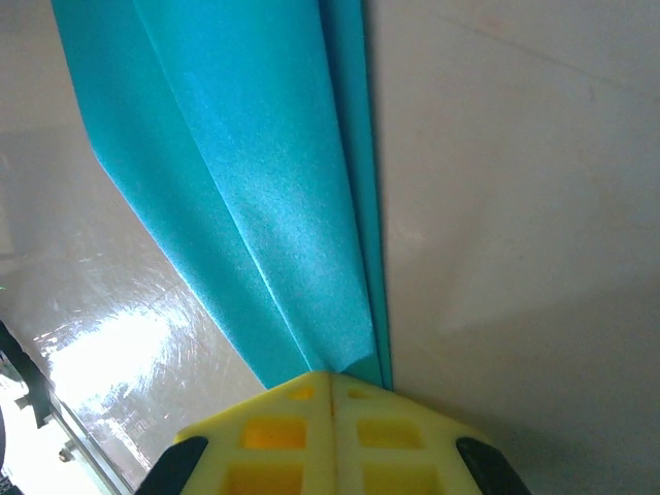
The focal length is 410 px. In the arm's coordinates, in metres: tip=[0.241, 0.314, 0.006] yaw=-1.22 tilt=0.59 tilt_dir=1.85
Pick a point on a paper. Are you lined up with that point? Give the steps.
Paper: pixel (257, 207)
Going straight down, the gripper lands at: (336, 389)
Offset right in the picture ~ -0.016 m
Offset up in the picture ~ 0.043 m
Picture right, in the arm's axes = (cos(yaw), sin(yaw)) = (cos(-1.22), sin(-1.22)) = (0.344, -0.939)
Picture up, in the arm's axes = (-sin(yaw), cos(yaw)) = (0.939, 0.344)
Move = offset right * picture right + offset up * picture up = -0.016 * (0.344, -0.939) + 0.043 * (0.939, 0.344) = (0.035, 0.030) m
Target = tip + move = (0.241, 0.314) + (0.035, 0.030) = (0.276, 0.344) m
Distance to move = sqrt(0.035**2 + 0.030**2) = 0.046 m
Lined up (within 0.02 m)? 0.046 >= 0.02, so no
